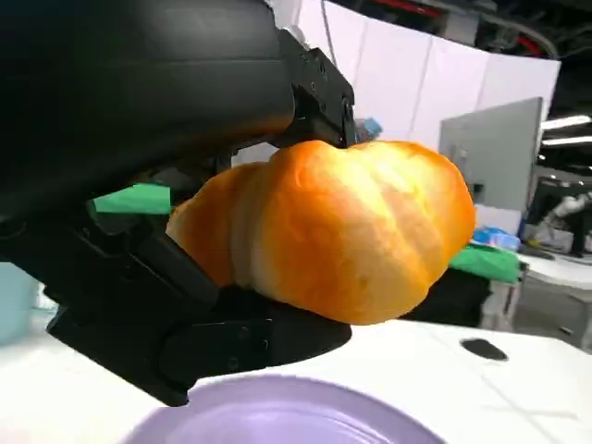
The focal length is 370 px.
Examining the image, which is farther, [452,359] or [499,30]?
[499,30]

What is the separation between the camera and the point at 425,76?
1932 mm

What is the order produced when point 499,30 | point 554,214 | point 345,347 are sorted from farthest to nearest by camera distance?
1. point 499,30
2. point 554,214
3. point 345,347

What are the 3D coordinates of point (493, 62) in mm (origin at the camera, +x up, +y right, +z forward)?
(872, 1037, 1943)

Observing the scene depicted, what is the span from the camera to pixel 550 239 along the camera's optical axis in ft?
5.86

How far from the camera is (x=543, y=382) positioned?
41.3 cm

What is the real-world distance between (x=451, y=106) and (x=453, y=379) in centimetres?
188.3

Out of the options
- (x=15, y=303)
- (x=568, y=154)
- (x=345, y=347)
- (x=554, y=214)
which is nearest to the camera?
(x=15, y=303)

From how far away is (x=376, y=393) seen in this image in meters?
0.33

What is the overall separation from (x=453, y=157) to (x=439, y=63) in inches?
33.19

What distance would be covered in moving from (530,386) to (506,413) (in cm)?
8.9

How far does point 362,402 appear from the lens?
10.57 inches

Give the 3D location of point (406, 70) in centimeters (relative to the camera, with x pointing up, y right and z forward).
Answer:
(81.3, 55.9, 192.1)

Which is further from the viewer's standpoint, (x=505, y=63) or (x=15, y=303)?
(x=505, y=63)

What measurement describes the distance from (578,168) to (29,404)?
591.7 cm

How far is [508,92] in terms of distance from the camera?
1941mm

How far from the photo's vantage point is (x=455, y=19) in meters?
2.84

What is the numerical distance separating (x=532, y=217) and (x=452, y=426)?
1825 mm

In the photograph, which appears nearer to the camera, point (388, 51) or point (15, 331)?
point (15, 331)

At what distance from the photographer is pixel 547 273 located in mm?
863

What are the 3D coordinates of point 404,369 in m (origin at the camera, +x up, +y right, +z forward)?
(-0.158, 0.112, 0.391)

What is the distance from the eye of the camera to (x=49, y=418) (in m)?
0.23

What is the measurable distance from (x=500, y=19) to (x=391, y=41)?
1691 millimetres
